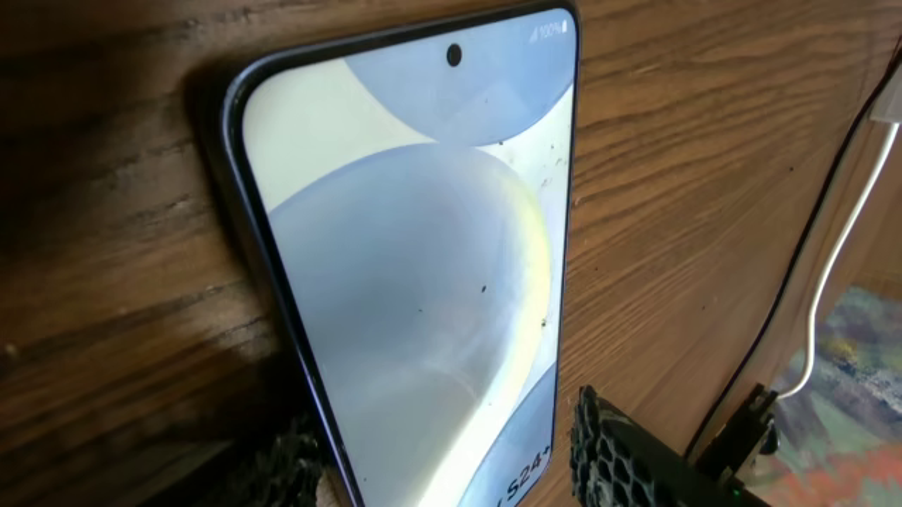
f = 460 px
The off-center distance of the phone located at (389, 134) from the gripper centerline is 0.009m to the left.
To face the phone head-on, the arm should shift in its camera frame up.
